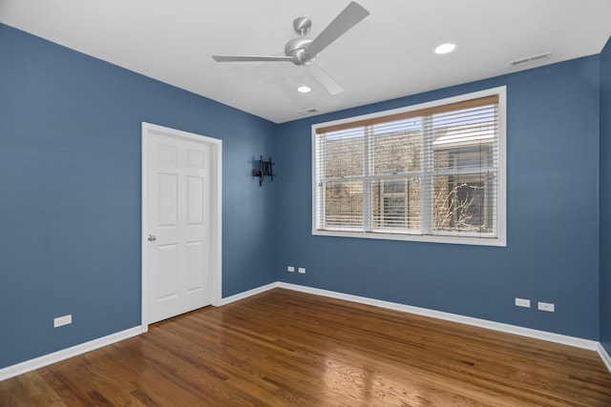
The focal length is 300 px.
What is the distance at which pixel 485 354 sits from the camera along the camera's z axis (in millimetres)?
2715

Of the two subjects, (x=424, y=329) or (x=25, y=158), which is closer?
(x=25, y=158)

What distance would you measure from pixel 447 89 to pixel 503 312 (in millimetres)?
2588

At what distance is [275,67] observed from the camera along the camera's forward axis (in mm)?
3031

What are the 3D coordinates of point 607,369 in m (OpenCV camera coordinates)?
(2.46, 1.35, 2.46)

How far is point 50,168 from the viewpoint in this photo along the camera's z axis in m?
2.59

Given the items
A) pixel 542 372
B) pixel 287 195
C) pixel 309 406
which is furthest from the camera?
pixel 287 195

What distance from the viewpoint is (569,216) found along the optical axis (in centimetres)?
291

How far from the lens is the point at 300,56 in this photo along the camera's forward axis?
213 centimetres

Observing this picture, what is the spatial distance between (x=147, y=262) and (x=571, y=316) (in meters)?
4.33

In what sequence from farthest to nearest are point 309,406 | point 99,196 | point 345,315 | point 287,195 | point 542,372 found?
point 287,195 → point 345,315 → point 99,196 → point 542,372 → point 309,406

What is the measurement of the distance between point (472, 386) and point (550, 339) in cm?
140

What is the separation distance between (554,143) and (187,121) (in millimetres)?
4008

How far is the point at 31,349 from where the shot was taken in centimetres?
247

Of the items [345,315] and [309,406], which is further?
[345,315]

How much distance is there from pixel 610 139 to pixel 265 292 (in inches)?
170

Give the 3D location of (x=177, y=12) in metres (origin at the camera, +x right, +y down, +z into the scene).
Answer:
(-0.94, -1.40, 2.21)

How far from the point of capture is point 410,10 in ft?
7.18

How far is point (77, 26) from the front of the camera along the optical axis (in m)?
2.38

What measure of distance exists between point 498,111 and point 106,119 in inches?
160

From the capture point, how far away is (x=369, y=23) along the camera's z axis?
7.68ft

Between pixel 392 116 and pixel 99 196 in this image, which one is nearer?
pixel 99 196

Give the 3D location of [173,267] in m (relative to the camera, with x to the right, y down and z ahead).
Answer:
(-1.60, 0.78, 3.65)
